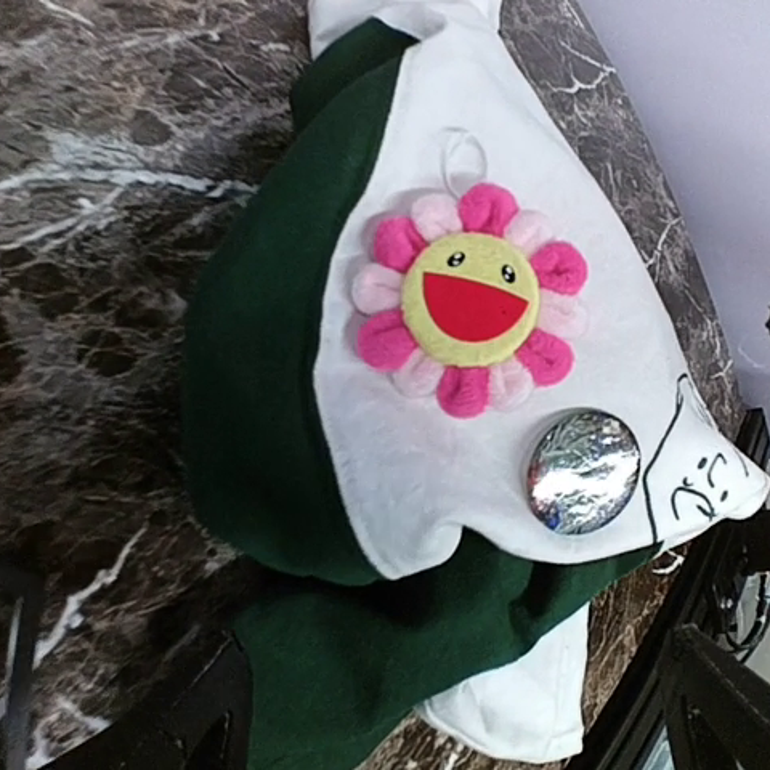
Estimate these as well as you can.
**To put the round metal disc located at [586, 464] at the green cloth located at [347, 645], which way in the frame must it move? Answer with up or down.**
down

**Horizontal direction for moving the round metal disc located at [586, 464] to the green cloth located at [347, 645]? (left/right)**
left

